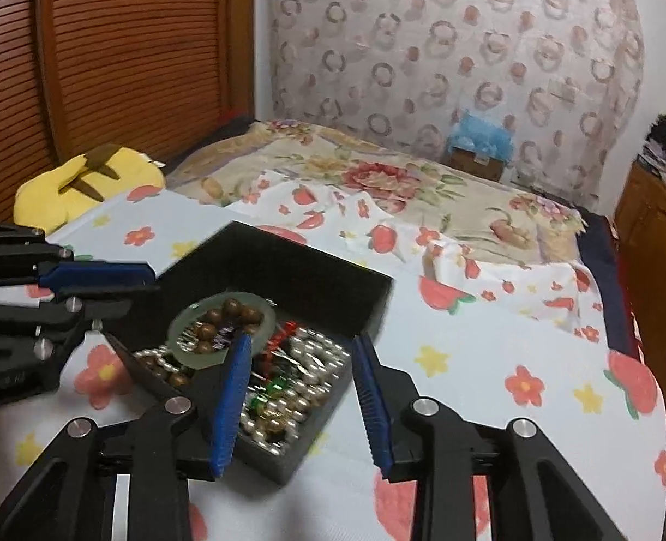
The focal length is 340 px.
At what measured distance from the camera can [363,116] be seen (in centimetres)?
193.7

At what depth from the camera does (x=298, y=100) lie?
6.654ft

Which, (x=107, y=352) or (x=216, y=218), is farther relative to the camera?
(x=216, y=218)

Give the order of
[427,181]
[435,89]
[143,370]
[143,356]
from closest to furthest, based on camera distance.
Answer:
[143,370], [143,356], [427,181], [435,89]

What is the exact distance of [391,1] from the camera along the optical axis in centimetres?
142.5

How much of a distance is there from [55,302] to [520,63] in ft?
6.749

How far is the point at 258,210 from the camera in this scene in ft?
2.618

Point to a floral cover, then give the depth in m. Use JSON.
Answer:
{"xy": [413, 186], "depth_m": 1.077}

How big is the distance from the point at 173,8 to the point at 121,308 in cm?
113.2

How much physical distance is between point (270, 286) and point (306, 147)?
108.1 centimetres

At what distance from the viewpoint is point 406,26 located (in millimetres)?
1499

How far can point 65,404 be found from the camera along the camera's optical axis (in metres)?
0.163

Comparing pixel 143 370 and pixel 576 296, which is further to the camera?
pixel 576 296

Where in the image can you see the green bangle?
(181,328)

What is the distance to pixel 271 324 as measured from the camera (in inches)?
7.86

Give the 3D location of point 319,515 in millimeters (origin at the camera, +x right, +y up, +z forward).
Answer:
(-4, -129, 143)

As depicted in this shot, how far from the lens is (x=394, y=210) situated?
0.952 m

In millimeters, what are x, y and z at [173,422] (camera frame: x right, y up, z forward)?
(-37, -36, 67)

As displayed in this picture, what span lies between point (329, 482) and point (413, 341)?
11.9cm
